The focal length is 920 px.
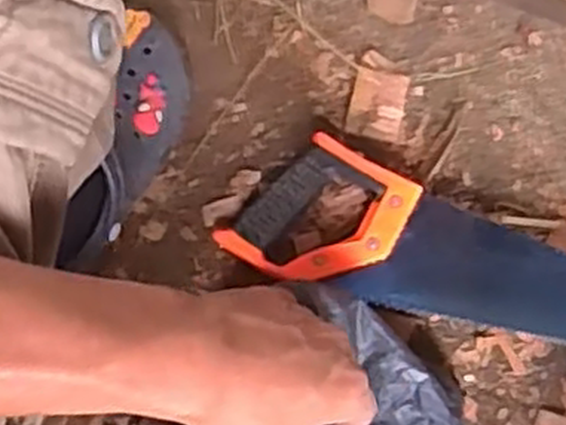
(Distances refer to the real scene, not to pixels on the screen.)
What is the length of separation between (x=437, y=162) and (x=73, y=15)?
17.62 inches

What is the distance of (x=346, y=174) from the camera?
736 mm

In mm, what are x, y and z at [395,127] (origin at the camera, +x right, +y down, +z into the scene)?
(92, -69, 745)

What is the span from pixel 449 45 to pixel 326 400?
0.437 meters

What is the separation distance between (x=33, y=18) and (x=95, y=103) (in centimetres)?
5.8

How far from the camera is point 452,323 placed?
2.353 ft

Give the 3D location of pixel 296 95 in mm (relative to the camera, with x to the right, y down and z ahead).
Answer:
(11, -96, 762)

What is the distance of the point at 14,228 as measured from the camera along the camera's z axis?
353 millimetres

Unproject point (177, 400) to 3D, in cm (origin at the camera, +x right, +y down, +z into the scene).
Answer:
(-4.1, 7.3, 35.6)

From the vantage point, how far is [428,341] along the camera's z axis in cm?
71.0

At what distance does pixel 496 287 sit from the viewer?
0.683 meters

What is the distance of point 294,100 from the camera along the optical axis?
762mm

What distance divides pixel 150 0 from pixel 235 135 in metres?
0.140

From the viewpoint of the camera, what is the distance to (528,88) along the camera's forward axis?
2.471ft

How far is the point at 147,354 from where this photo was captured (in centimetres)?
34.6

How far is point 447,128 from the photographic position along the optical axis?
29.37 inches

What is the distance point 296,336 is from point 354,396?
42 mm
